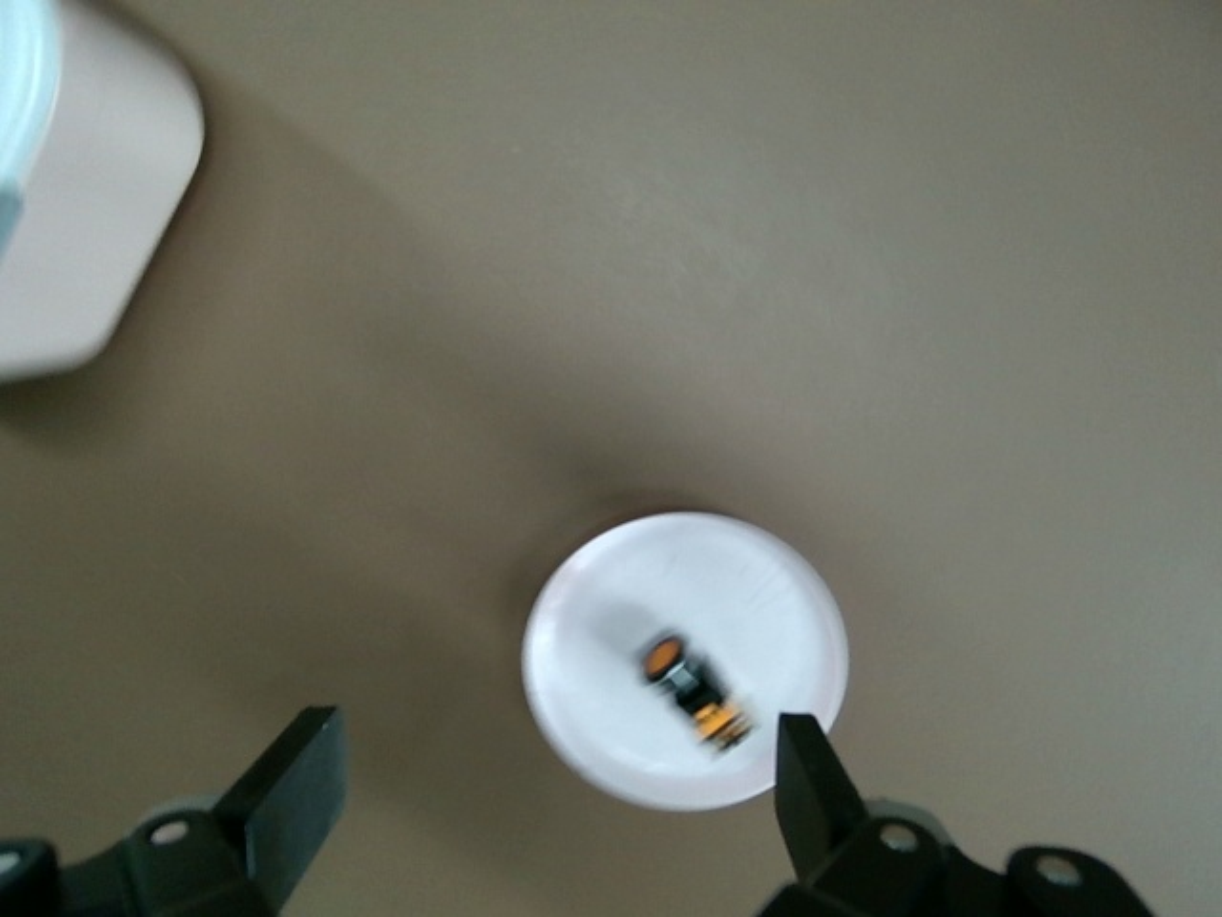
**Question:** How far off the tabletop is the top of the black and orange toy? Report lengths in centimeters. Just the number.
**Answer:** 4.2

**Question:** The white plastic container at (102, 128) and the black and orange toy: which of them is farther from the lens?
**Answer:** black and orange toy

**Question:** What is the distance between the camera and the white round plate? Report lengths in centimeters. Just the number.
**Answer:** 43.8

